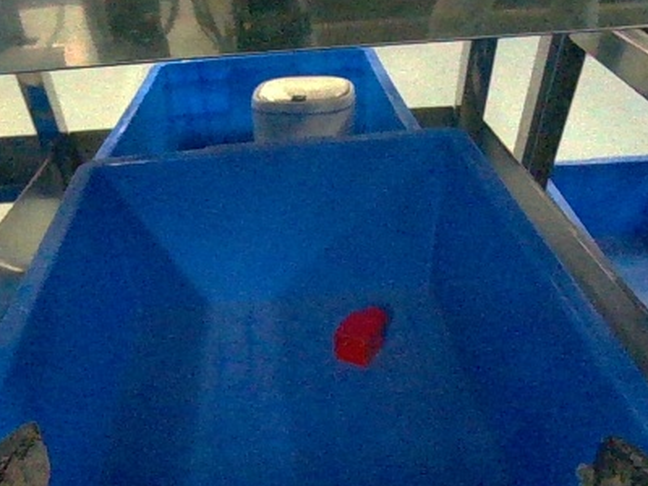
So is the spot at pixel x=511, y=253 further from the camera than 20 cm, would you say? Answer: yes
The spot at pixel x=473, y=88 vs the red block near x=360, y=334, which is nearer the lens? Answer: the red block near x=360, y=334
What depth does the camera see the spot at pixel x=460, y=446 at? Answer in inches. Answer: 20.2 in
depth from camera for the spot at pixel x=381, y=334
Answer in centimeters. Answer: 61.1 cm
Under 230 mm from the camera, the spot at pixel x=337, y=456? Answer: no
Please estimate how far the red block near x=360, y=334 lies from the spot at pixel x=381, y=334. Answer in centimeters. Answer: 3.2 cm
